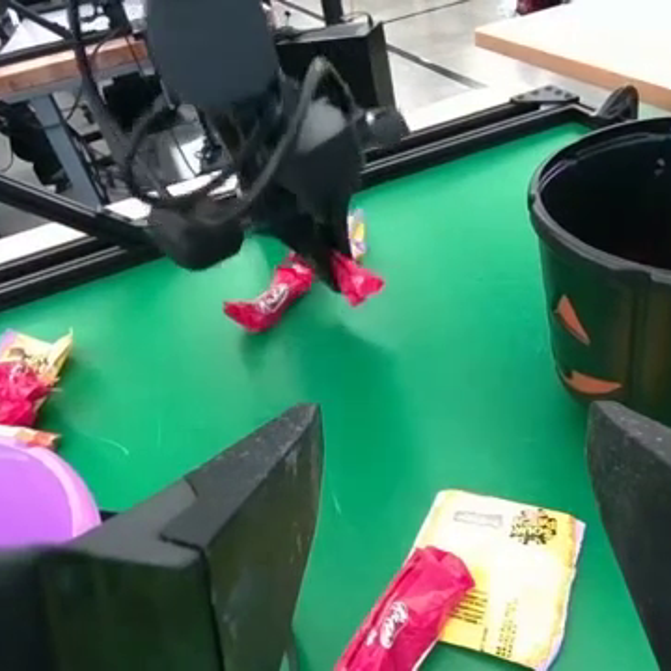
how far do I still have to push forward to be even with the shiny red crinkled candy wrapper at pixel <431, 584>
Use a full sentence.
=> In the pointing direction, the distance still to close between the jaws and the shiny red crinkled candy wrapper at pixel <431, 584> is 11.8 cm.
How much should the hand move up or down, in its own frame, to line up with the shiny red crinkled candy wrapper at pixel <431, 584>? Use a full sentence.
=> In the wrist camera image, the vertical offset of the shiny red crinkled candy wrapper at pixel <431, 584> from the gripper's pointing line is 14.6 cm down.
